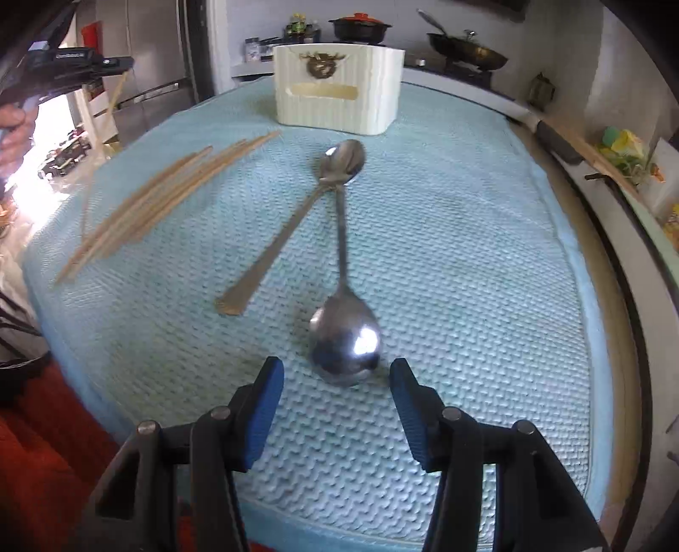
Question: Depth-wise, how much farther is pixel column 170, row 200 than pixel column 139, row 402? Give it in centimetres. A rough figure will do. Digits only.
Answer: 11

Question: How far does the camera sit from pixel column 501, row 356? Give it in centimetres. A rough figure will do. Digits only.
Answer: 13

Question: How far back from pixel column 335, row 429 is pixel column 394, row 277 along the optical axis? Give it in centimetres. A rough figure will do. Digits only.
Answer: 6

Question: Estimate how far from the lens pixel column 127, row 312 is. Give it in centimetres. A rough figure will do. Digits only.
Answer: 14

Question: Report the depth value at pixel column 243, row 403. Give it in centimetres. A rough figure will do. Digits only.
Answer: 8

